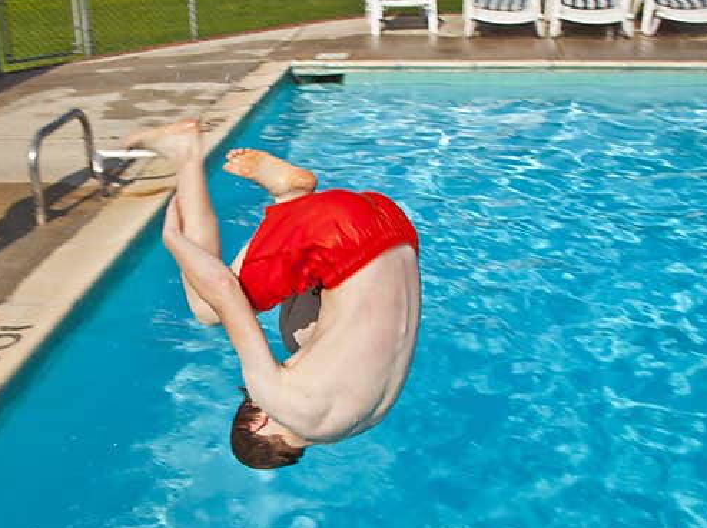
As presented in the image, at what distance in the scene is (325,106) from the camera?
40.5 ft

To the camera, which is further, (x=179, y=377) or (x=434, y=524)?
(x=179, y=377)

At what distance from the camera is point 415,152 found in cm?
1051

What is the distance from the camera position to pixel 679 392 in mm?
5876

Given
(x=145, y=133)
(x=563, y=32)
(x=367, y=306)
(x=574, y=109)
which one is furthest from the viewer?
(x=563, y=32)

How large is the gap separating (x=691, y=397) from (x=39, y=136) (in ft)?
16.2

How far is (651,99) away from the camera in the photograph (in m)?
12.3

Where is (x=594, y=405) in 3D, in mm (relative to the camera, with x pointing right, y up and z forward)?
(1520, -908, 5724)

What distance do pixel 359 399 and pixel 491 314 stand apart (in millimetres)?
3938

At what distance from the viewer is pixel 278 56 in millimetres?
13914

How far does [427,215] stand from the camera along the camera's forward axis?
871cm

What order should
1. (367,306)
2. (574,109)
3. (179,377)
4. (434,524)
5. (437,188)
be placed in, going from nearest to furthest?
(367,306) < (434,524) < (179,377) < (437,188) < (574,109)

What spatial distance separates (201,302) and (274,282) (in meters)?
0.46

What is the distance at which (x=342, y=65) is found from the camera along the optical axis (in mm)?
13371

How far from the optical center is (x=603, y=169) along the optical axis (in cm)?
982

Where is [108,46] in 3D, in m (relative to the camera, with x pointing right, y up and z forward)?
(-4.66, 4.11, 16.64)

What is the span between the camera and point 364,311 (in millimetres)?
2882

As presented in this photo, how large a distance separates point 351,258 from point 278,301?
32 cm

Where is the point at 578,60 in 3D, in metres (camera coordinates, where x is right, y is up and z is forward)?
(3.21, 2.90, 13.44)

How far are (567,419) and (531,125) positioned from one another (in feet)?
20.8

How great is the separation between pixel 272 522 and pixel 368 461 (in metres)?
0.78

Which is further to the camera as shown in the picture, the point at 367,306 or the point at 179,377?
the point at 179,377

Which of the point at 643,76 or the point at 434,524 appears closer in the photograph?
the point at 434,524
